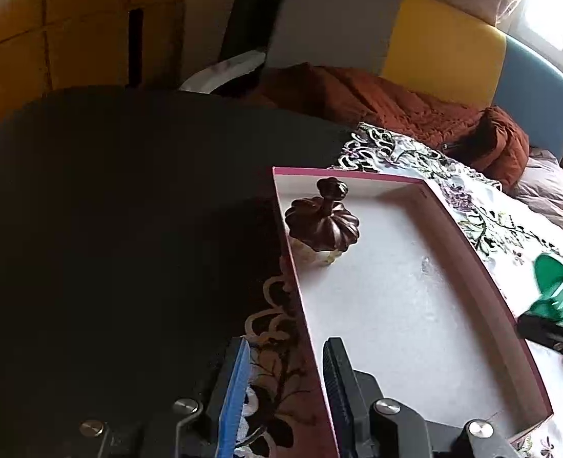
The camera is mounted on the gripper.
> Distance of the spot at pixel 124,90 from the lens?
52.8 cm
> Distance of the spot at pixel 371,76 from the lens?
81.4 cm
> Distance of the spot at pixel 198,106 from the lens?
48.3 cm
